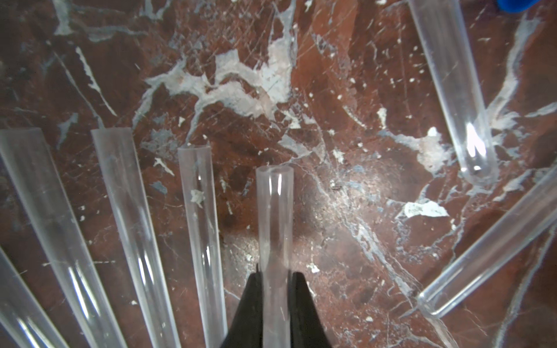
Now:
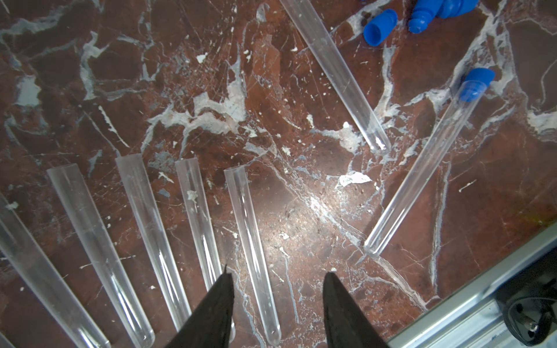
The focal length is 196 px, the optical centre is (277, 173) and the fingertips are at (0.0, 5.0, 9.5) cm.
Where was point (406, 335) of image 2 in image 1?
out of view
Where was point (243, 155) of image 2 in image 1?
[276, 153]
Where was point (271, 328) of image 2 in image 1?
out of view
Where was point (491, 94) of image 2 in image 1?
out of view
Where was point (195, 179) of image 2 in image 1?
[204, 176]
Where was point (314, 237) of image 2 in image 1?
[352, 276]
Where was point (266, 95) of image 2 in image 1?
[325, 69]
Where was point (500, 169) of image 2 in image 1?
out of view
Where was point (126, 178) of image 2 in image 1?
[108, 159]
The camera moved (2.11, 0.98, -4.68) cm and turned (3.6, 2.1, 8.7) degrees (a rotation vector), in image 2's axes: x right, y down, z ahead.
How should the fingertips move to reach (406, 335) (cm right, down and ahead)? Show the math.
In image 1: out of view, so can't triangulate
Depth by eye ≈ 19.5 cm
Right of the camera ≈ 12.8 cm
Down from the camera ≈ 15.2 cm
Offset = (right, down, depth) − fingertips = (12.8, 15.2, 19.5) − (0.0, 5.0, 9.5) = (12.8, 10.2, 10.0) cm
Between the fingers? no
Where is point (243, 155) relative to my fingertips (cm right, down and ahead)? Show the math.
In image 1: (276, 153)
Lens distortion: small
With the camera's turn undone = (276, 153) rotated by (-3.6, -2.1, -8.7) degrees = (267, 166)
Disparity in x = 267 − 243 = 24 px
Pixels from centre = 267 − 277 = -10 px
Depth = (focal length × move right − pixels from centre × move ahead) / disparity = (196 × 2.11 − (-10) × (-4.68)) / 24 = (413.56 − 46.8) / 24 = 366.76 / 24 = 15.3 cm
Right of the camera = (x − centre x) × depth / focal length = (243 − 277) × 15.3 / 196 = -2.7 cm
Down from the camera = (y − centre y) × depth / focal length = (155 − 173) × 15.3 / 196 = -1.4 cm
Offset = (right, down, depth) − fingertips = (-2.7, -1.4, 15.3) − (0.0, 5.0, 9.5) = (-2.7, -6.4, 5.8) cm
Between the fingers? no
